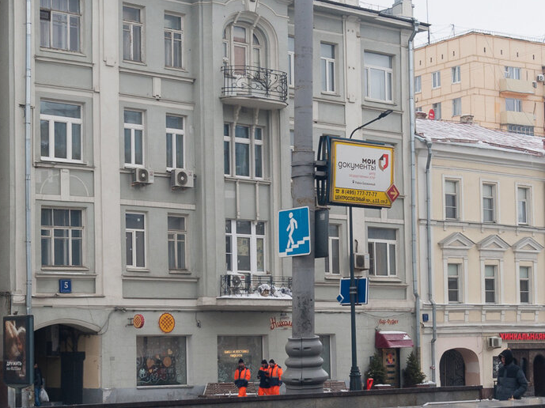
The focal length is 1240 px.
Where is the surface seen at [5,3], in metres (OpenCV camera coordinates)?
(-7.46, -5.62, 34.91)

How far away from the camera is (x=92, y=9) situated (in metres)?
36.4

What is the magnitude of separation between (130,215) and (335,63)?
9.90m

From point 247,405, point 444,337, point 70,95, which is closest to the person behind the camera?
point 247,405

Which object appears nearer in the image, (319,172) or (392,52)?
(319,172)

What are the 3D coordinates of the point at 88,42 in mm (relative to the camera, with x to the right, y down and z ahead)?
(-5359, -4730, 36382)

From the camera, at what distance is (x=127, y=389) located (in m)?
35.9

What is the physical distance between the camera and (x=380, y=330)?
42134 mm

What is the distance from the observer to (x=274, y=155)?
40135mm

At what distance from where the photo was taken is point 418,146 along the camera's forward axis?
1746 inches

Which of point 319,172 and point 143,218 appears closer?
point 319,172

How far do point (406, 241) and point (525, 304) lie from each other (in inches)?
267

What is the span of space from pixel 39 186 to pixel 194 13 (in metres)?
7.64

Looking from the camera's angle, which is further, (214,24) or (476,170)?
(476,170)

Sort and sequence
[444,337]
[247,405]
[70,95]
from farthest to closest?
[444,337]
[70,95]
[247,405]

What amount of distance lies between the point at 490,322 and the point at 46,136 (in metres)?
18.9

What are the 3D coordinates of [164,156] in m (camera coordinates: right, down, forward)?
(-3.26, -1.45, 37.79)

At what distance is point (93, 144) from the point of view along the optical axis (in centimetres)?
3614

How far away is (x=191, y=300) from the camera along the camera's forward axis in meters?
37.7

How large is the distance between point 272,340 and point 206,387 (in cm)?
312

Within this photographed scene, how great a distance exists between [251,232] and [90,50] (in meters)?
7.70

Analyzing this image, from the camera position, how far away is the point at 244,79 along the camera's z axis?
38868mm

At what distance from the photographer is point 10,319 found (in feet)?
94.8
